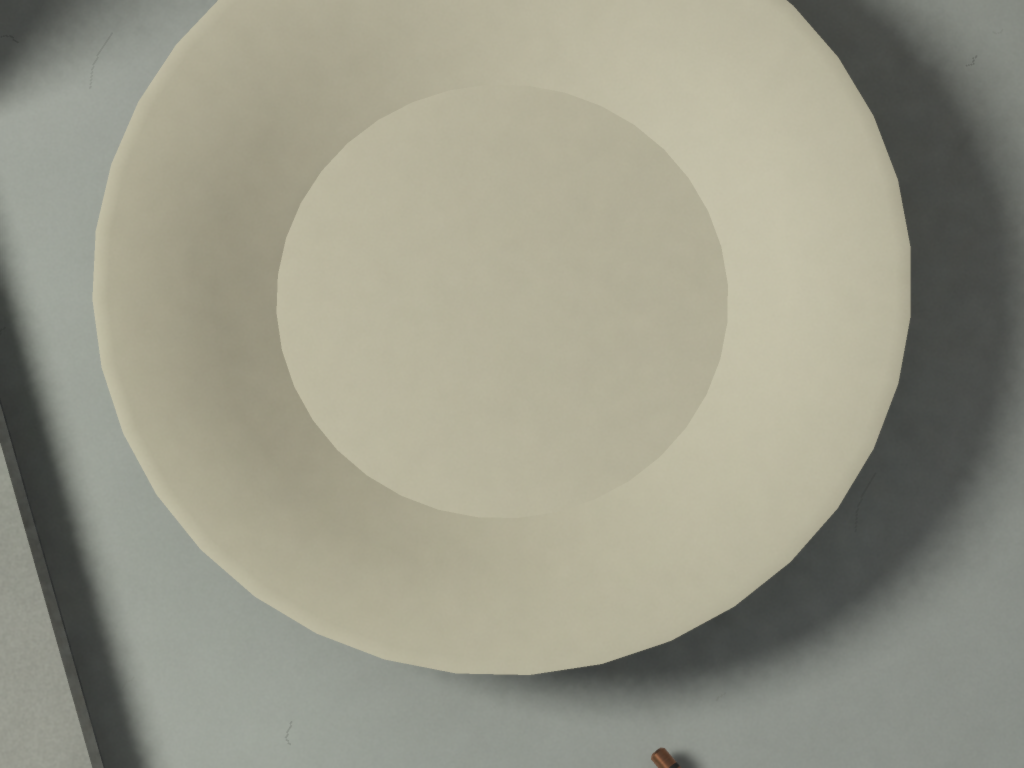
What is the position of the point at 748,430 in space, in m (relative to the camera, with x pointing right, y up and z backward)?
(0.047, -0.009, -0.865)

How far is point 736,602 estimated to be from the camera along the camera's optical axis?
33.23 inches

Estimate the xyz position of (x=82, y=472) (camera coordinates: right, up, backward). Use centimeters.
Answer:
(-8.5, -1.8, -87.3)

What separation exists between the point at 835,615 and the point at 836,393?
1.74 inches

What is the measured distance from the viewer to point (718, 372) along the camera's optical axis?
2.868 feet

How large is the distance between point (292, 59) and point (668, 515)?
11.9cm

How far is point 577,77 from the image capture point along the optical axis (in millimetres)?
889

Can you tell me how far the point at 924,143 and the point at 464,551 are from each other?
127 millimetres

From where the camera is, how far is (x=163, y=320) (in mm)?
865

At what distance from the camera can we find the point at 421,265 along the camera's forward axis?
0.88 meters

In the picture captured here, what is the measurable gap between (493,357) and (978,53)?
0.389 ft

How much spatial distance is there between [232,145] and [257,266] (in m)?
0.03

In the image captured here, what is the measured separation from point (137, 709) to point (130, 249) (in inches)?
3.56

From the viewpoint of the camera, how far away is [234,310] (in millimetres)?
874

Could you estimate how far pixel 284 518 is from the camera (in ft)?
2.81

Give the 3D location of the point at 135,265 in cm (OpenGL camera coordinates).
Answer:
(-7.4, 2.3, -86.5)

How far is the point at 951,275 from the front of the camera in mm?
884

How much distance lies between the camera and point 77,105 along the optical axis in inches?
35.18
